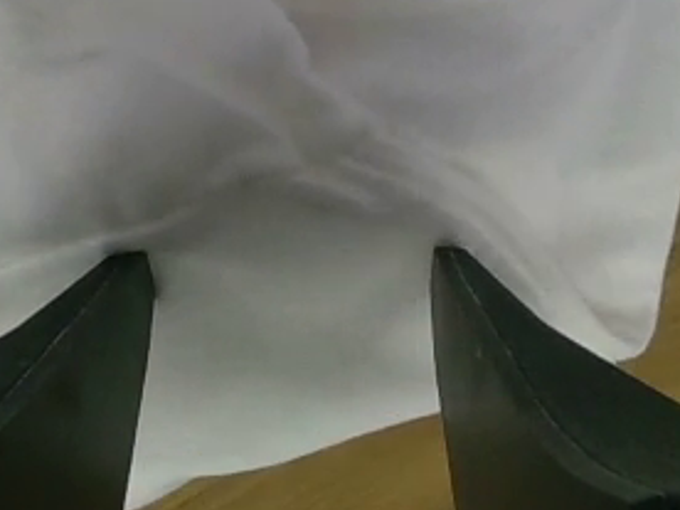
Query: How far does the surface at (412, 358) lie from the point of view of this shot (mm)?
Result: Approx. 173 millimetres.
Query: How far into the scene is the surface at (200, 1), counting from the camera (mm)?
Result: Approx. 130 millimetres.
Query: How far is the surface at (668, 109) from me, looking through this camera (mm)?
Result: Approx. 150 millimetres.
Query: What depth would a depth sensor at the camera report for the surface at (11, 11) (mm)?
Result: Approx. 129 millimetres.
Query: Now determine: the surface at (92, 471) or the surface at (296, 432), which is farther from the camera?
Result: The surface at (296, 432).
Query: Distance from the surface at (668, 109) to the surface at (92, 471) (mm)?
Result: Approx. 99 millimetres.
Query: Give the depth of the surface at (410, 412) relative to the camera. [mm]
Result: Approx. 181 millimetres.
